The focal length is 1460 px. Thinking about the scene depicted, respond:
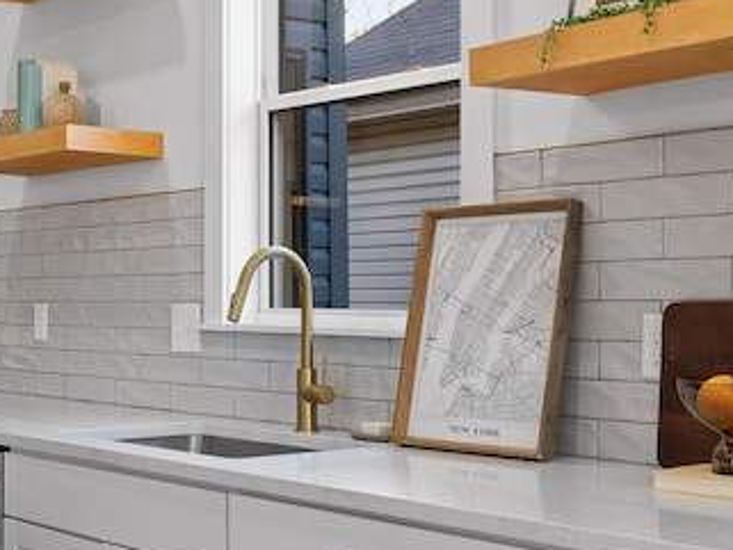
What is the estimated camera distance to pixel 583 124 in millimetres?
2750

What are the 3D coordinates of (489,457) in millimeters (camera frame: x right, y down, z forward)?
(229, 341, 2737)

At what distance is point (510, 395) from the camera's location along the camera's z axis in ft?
9.03

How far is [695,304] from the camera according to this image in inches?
98.2

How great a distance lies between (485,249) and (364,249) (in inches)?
24.5

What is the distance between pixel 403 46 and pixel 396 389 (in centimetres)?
79

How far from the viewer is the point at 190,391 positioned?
376 cm

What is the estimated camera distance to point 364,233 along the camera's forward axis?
11.3 ft

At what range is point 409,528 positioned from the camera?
2.19 metres

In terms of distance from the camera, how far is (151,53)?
3.93m

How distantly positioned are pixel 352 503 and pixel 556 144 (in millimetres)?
892

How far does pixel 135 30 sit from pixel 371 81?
3.02 feet

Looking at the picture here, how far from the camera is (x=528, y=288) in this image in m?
2.77

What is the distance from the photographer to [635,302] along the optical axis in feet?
8.66

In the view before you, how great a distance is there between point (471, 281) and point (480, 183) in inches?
8.1

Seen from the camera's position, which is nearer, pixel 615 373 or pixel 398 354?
pixel 615 373

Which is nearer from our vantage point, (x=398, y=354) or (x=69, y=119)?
(x=398, y=354)

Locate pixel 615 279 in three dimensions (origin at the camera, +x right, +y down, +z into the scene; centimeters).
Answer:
(45, 1, 268)

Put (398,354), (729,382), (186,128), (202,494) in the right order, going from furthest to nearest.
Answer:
(186,128)
(398,354)
(202,494)
(729,382)

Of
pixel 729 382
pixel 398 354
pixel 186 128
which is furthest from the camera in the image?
pixel 186 128

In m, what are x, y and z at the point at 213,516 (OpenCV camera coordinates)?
(-0.28, 0.44, 2.62)

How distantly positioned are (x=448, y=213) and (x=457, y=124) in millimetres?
310

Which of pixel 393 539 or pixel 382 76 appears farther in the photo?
pixel 382 76
